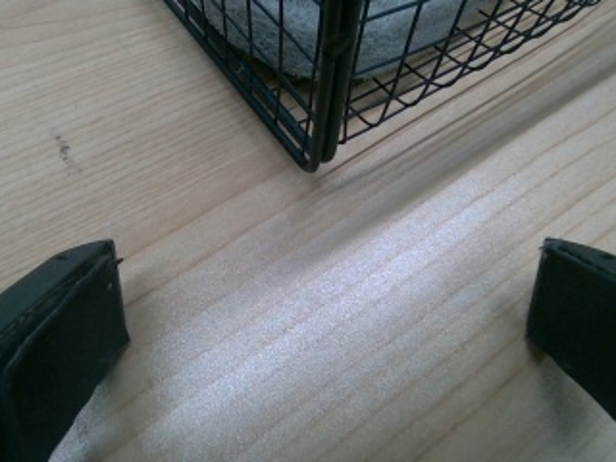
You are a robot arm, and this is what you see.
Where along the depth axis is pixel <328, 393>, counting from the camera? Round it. 9 cm
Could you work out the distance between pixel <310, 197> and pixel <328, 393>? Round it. 5 cm
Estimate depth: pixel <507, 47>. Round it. 14 cm
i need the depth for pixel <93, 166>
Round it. 12 cm
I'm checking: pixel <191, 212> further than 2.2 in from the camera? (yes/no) Yes
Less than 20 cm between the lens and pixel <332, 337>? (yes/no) Yes
